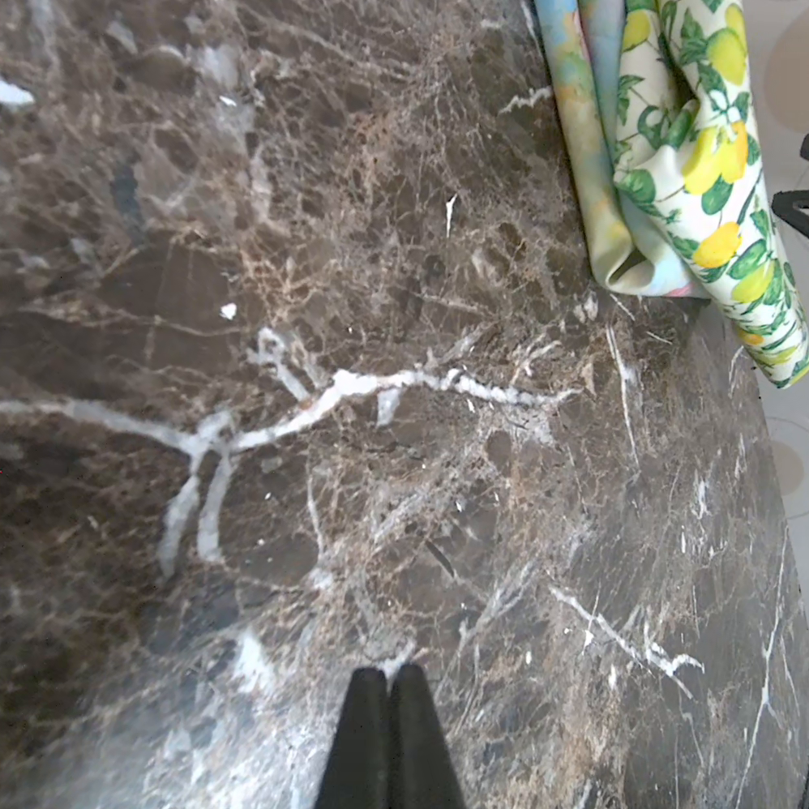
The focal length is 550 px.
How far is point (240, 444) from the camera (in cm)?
13.0
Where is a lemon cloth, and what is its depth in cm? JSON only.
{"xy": [686, 140], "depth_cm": 22.3}
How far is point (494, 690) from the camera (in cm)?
18.2
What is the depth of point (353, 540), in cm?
15.0
